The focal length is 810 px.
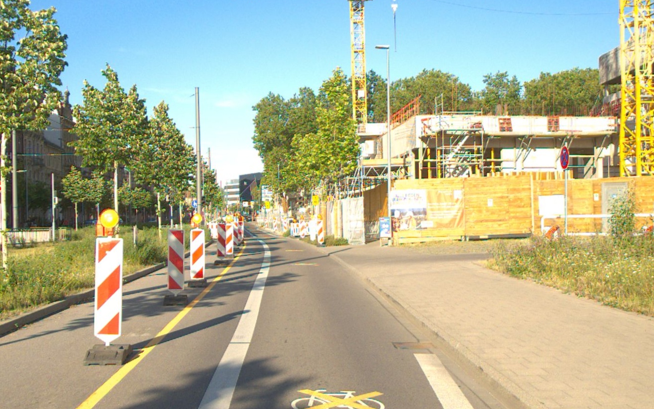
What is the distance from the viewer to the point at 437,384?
7755 millimetres

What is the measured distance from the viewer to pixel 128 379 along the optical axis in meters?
7.84

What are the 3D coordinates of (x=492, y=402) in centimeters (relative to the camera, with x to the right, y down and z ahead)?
(144, 163, 702)

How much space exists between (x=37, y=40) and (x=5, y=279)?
4.76 meters

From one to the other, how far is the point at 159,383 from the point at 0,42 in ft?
32.9

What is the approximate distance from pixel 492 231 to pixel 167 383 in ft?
98.3

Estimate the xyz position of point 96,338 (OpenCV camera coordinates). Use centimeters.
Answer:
(-302, 166, 1053)

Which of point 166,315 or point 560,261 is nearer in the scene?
point 166,315

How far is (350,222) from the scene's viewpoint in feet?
134

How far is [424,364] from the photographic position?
875 centimetres

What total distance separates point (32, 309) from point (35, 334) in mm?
2102

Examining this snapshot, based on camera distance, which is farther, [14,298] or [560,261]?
[560,261]

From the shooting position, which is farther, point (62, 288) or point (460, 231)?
point (460, 231)

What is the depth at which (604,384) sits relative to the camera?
6.94 metres

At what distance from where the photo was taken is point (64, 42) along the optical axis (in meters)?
15.3

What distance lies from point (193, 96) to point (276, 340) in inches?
1811

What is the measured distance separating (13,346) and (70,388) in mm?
2780

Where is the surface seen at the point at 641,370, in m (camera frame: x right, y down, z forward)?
(2.89, 1.45, 7.46)

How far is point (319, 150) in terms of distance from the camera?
140 feet

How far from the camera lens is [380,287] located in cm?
1659

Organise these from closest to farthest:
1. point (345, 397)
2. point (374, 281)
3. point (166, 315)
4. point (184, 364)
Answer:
point (345, 397) → point (184, 364) → point (166, 315) → point (374, 281)

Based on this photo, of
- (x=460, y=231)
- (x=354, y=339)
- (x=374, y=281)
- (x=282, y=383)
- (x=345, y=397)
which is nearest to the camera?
(x=345, y=397)

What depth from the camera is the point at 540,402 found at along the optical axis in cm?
642
